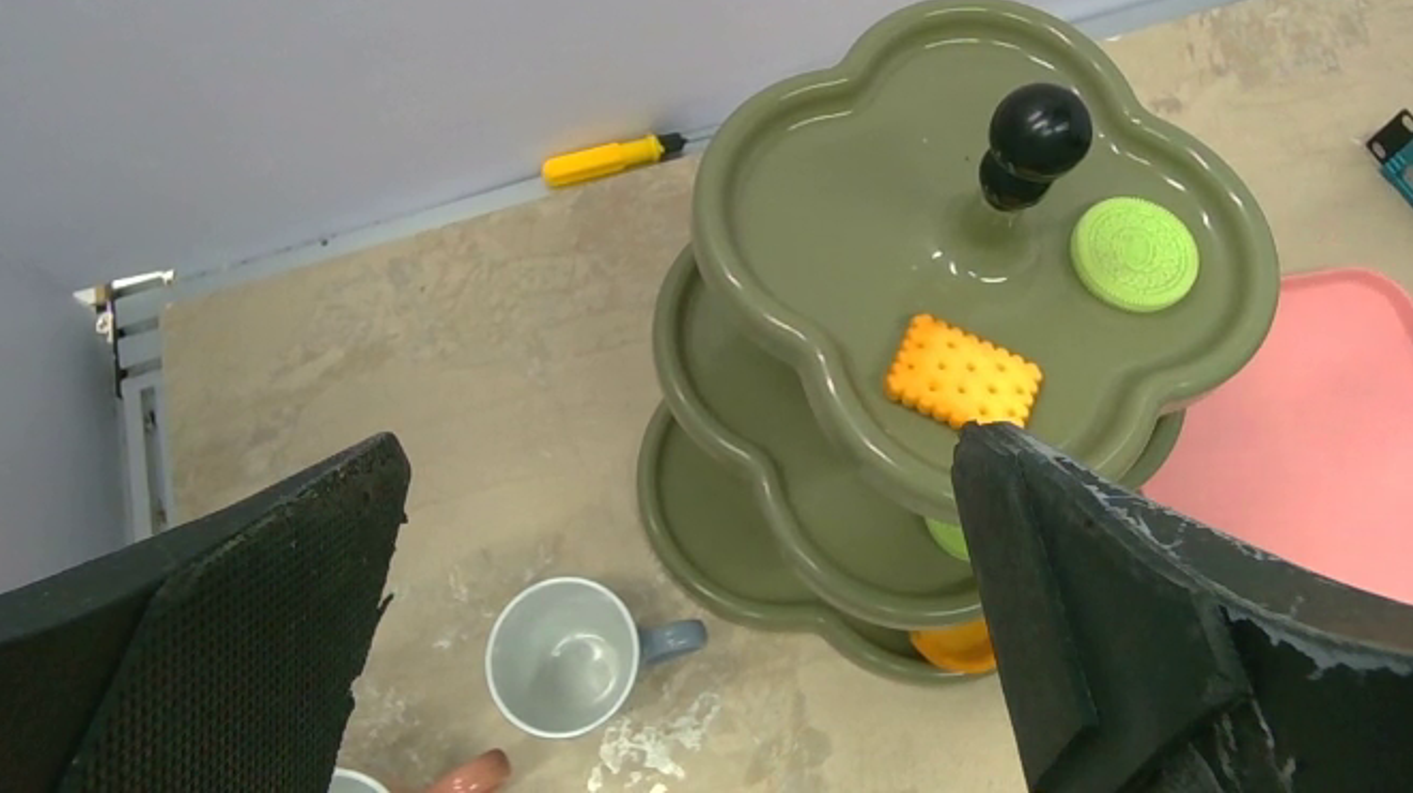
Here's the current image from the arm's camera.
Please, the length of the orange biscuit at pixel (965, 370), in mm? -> 47 mm.
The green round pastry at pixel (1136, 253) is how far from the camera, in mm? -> 323 mm.
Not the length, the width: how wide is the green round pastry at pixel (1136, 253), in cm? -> 4.5 cm.
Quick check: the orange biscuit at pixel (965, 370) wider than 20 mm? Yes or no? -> Yes.
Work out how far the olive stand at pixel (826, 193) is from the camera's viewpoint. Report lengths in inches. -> 13.1 in.
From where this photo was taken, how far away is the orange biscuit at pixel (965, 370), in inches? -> 11.8 in.
